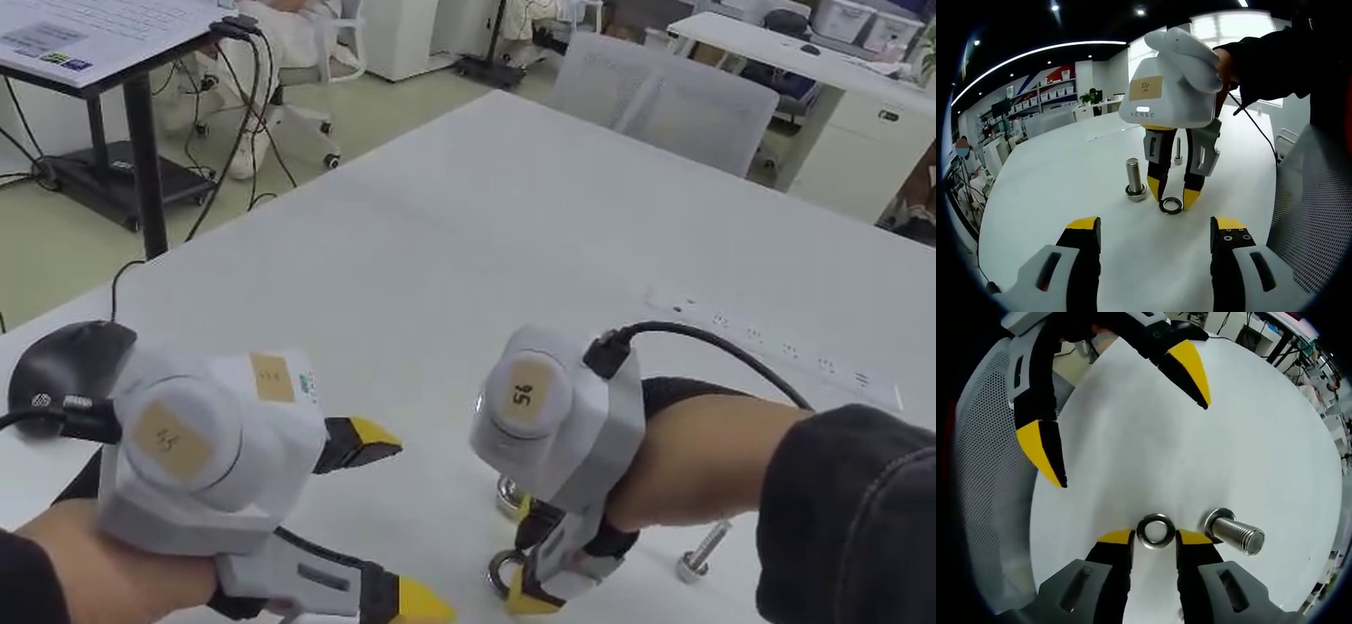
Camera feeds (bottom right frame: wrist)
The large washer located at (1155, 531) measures 0.02 metres across.
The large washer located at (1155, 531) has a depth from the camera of 0.12 metres.
